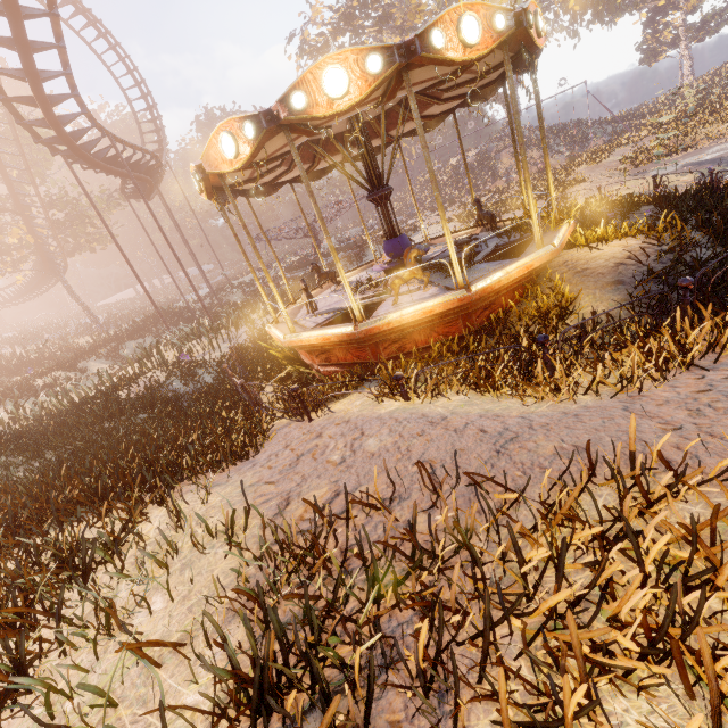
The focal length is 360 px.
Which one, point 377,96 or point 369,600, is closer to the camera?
point 369,600

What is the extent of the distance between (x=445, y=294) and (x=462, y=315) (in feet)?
1.74

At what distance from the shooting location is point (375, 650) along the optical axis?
2012 mm

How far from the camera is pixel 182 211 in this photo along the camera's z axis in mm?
78688

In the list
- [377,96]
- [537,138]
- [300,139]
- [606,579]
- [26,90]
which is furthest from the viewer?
[26,90]

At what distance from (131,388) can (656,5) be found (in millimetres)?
80844

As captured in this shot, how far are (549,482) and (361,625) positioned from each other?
1.75m

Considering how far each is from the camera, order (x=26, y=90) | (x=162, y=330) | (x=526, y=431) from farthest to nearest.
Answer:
1. (x=26, y=90)
2. (x=162, y=330)
3. (x=526, y=431)

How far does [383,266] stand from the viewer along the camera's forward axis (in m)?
9.23

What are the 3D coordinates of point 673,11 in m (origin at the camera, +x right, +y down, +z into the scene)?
(43.06, -48.90, 50.56)

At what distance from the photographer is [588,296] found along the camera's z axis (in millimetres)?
6352

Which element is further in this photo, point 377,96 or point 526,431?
point 377,96

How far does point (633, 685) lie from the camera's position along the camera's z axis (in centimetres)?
152

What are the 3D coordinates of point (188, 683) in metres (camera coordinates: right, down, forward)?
(-1.04, 1.89, 2.15)

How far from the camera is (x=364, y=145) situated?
8.56 metres

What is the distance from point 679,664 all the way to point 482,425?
2.47 metres

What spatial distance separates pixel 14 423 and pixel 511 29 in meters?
18.9

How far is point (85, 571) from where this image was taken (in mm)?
3080

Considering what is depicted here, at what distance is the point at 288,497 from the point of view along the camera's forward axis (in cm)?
381

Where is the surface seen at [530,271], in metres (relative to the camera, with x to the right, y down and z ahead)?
(3.10, -1.72, 6.77)

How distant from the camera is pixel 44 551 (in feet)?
12.8

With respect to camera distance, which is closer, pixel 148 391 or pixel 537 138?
pixel 148 391

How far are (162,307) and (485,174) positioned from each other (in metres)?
40.1
